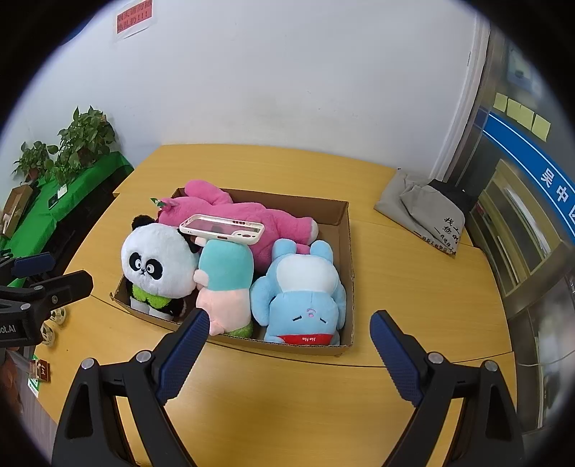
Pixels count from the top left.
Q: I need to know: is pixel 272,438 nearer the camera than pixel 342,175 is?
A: Yes
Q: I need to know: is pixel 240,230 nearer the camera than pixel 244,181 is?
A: Yes
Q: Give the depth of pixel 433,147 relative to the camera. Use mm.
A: 726
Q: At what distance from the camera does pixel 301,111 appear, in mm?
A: 732
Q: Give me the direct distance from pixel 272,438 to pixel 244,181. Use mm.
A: 693
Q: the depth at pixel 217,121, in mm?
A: 795
